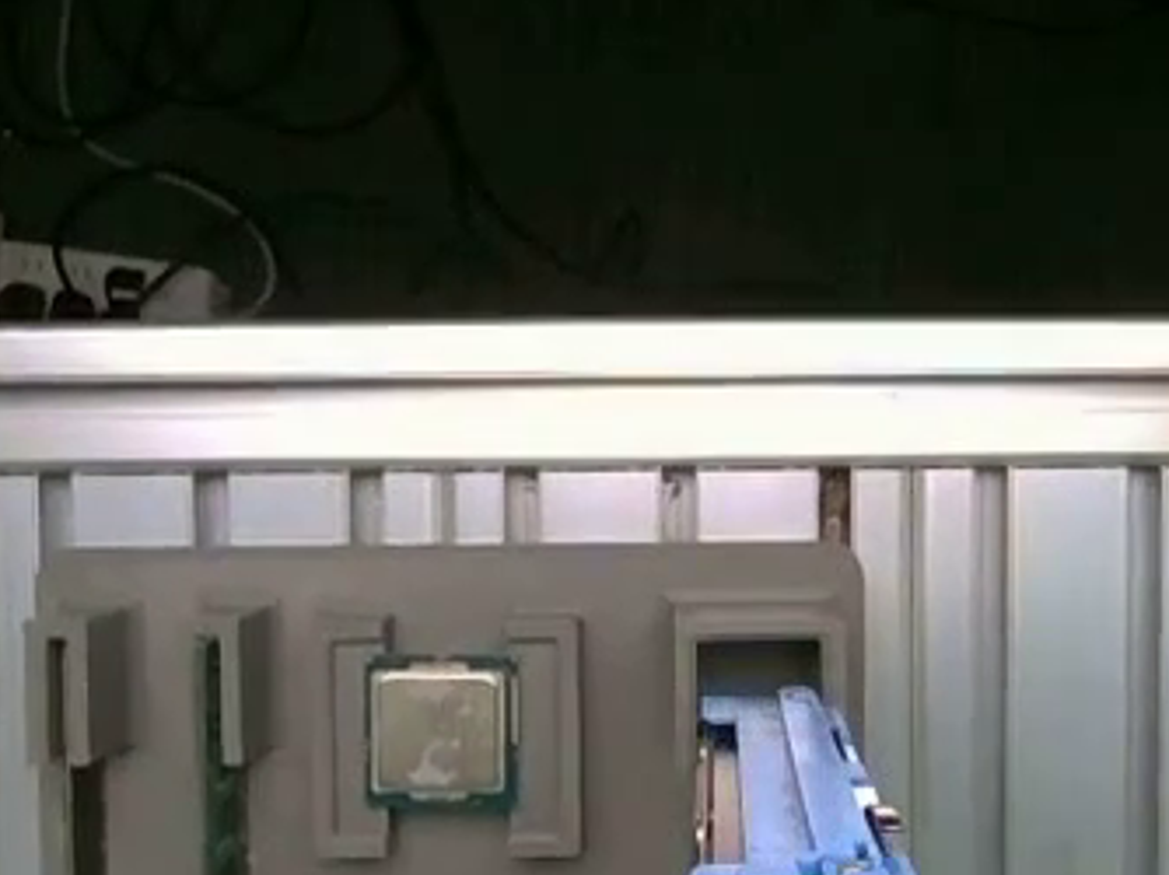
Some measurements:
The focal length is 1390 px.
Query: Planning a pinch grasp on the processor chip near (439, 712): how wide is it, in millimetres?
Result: Approx. 33 mm.
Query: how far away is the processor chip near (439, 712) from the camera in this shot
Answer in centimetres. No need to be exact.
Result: Approx. 33 cm.
